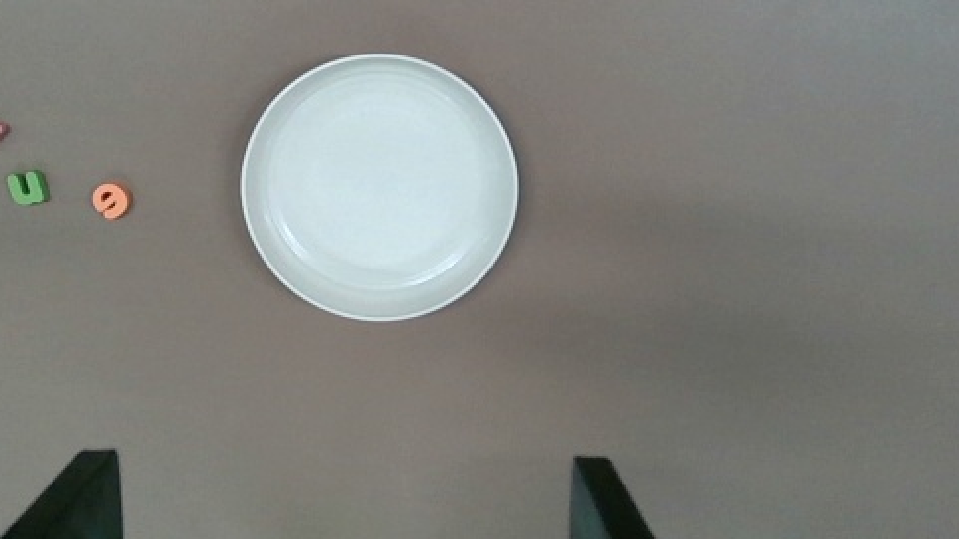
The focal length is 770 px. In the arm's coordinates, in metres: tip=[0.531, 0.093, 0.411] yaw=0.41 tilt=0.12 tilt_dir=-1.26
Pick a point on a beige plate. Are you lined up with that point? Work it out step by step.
Beige plate: at (379, 187)
Spot straight below the gripper: (388, 146)
Error right in the image ≈ -0.007 m
Error up in the image ≈ -0.031 m
Image right, in the arm's axes = (cos(yaw), sin(yaw)) = (cos(0.41), sin(0.41)) = (0.917, 0.399)
Image up, in the arm's axes = (-sin(yaw), cos(yaw)) = (-0.399, 0.917)
Move = error right × image right + error up × image up = -0.007 × (0.917, 0.399) + (-0.031) × (-0.399, 0.917) = (0.006, -0.031) m
Target = tip + move = (0.531, 0.093) + (0.006, -0.031) = (0.537, 0.062) m
Distance to move = √(0.006² + (-0.031)²) = 0.032 m
Lined up (within 0.02 m)? 0.032 ≥ 0.02, so no
